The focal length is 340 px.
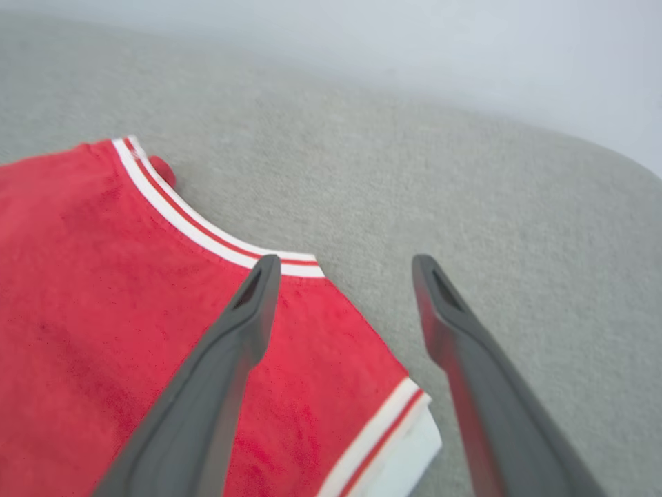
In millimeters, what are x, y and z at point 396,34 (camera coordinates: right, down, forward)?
(90, -295, 449)

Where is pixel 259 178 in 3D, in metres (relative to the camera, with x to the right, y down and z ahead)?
(-0.054, -0.054, 0.258)

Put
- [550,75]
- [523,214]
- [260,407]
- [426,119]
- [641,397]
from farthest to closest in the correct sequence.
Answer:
1. [550,75]
2. [426,119]
3. [523,214]
4. [641,397]
5. [260,407]

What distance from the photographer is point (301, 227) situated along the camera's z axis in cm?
23.8

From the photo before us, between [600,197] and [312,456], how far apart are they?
0.31 metres

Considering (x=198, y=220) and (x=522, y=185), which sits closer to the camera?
(x=198, y=220)

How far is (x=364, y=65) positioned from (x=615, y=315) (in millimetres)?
452

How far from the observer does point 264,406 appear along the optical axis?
0.17 m

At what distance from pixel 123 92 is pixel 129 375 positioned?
26.2cm

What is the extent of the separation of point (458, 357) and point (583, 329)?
20.3 centimetres

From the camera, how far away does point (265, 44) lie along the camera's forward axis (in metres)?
0.52

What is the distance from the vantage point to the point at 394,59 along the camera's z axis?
47.9 centimetres

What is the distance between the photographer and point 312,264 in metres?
0.22

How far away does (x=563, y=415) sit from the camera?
0.617ft

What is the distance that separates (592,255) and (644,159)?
0.37 metres

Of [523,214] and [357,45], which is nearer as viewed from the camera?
[523,214]

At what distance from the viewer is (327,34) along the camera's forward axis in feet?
1.58

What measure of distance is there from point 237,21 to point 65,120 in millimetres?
340

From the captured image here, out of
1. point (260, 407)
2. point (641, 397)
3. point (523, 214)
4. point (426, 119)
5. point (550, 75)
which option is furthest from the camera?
point (550, 75)

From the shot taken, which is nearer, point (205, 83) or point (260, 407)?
point (260, 407)

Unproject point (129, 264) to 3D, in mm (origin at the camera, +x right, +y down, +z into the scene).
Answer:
(-121, 10, 204)

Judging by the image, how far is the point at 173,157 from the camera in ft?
0.87

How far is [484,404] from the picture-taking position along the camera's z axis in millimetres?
62
